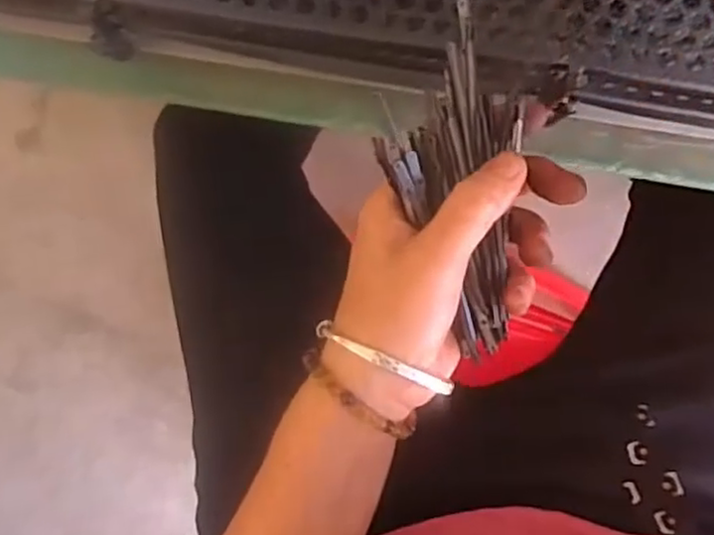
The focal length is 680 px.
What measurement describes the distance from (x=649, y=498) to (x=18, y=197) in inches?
39.01

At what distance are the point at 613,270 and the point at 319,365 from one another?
298 mm

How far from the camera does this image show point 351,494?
30.4 centimetres

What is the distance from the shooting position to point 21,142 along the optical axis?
3.275 ft

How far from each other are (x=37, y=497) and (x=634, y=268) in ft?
3.10

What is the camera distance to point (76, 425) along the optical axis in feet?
3.41

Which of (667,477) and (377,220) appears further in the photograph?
(667,477)

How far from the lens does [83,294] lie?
106.2cm

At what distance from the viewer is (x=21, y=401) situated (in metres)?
1.02

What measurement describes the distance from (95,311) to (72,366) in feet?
0.30

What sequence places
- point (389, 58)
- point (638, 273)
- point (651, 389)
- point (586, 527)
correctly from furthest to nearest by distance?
point (638, 273)
point (651, 389)
point (586, 527)
point (389, 58)

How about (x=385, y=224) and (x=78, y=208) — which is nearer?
(x=385, y=224)

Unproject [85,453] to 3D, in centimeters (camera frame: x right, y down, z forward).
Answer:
(-42.7, 29.2, 105.4)

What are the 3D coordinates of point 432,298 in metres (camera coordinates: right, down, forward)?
(0.030, 0.012, 0.270)

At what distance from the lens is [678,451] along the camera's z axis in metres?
0.40

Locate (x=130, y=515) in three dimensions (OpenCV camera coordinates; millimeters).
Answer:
(-368, 403, 1089)

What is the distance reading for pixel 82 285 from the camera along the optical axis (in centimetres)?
106.2

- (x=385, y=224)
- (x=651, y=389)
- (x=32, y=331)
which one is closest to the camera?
(x=385, y=224)

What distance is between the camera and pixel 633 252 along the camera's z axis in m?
0.51

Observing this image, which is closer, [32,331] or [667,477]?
[667,477]

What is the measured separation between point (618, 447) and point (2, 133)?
37.84 inches

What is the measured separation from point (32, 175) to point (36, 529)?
0.55 meters

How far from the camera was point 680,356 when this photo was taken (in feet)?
1.41
